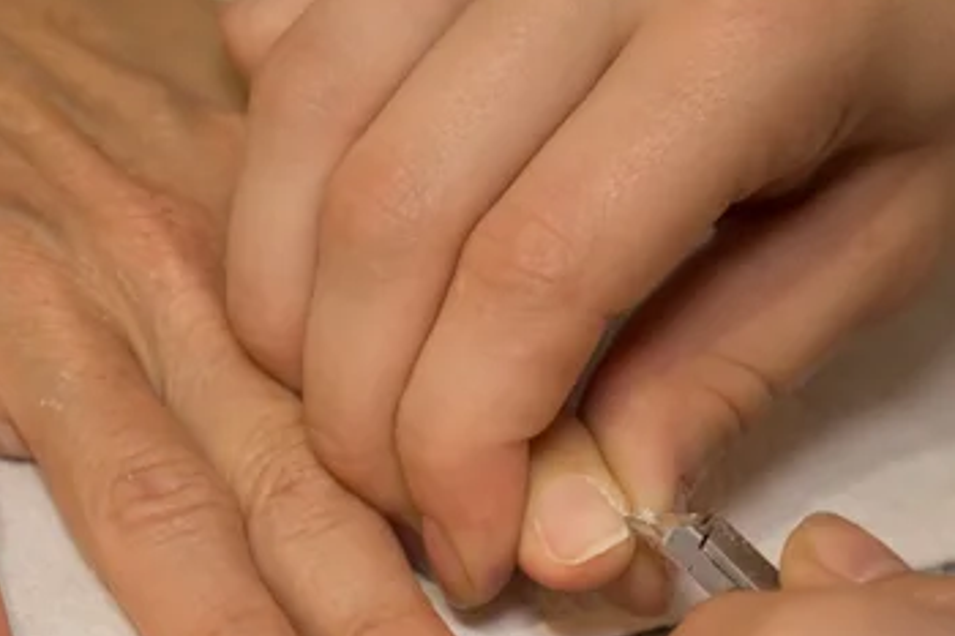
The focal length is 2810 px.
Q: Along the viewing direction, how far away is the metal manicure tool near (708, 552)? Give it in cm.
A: It's roughly 43.1 cm from the lens.
